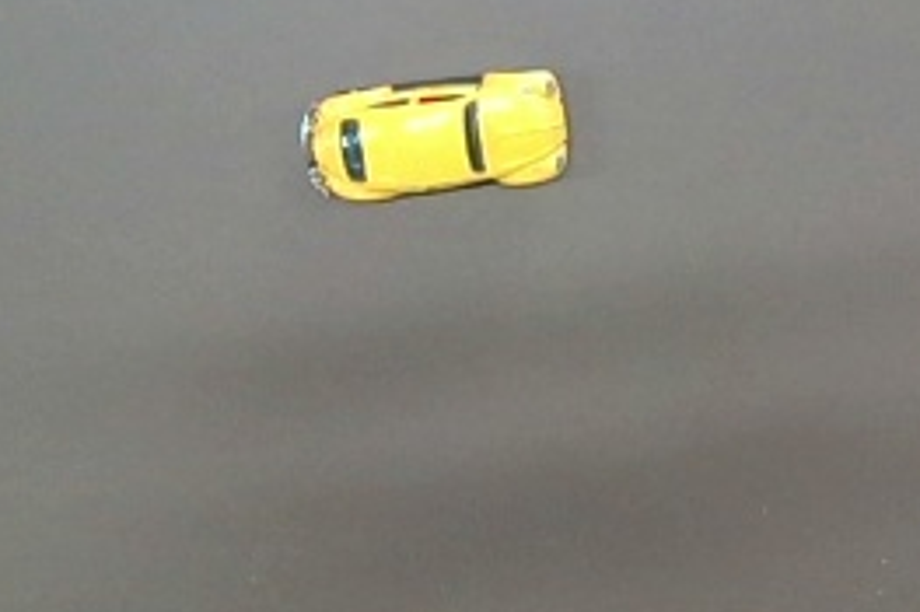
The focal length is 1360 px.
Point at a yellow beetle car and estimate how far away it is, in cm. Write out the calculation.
Position in the image: (460, 131)
Opposite edges: (306, 150), (564, 123)
Span in the image = sqrt((564 - 306)^2 + (150 - 123)^2) = 259 px
Real span: about 10.7 cm
Depth = focal length * real span / span in the image = 1360 * 10.7 / 259 = 56.2 cm
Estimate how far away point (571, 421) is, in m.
0.613
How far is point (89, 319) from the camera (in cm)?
59.4
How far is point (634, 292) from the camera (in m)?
0.601
